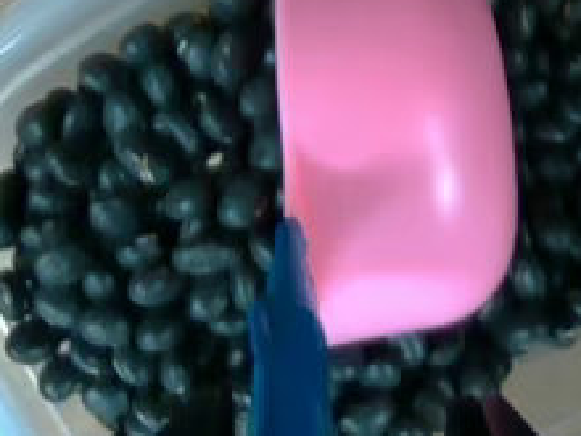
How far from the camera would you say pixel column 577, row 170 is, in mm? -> I'd estimate 170 millimetres.
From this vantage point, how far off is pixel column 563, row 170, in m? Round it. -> Looks like 0.17 metres.
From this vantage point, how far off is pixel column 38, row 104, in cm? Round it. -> The depth is 16 centimetres.
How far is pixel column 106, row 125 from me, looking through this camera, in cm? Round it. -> Looks like 16 centimetres.
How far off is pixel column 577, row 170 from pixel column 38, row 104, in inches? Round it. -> It comes to 4 inches.
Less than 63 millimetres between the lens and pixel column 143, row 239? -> Nope
